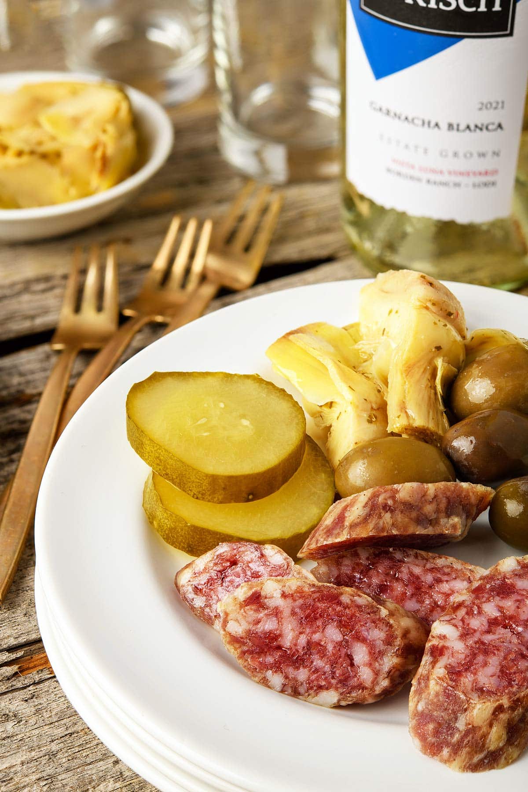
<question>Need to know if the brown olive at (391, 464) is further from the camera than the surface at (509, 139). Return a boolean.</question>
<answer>false</answer>
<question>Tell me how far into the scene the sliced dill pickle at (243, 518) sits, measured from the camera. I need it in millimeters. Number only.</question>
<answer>339</answer>
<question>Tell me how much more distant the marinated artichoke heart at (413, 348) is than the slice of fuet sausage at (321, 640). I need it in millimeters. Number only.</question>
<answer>61</answer>
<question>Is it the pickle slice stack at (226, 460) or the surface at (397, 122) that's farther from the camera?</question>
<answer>surface at (397, 122)</answer>
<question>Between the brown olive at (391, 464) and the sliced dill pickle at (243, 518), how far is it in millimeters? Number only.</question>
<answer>40</answer>
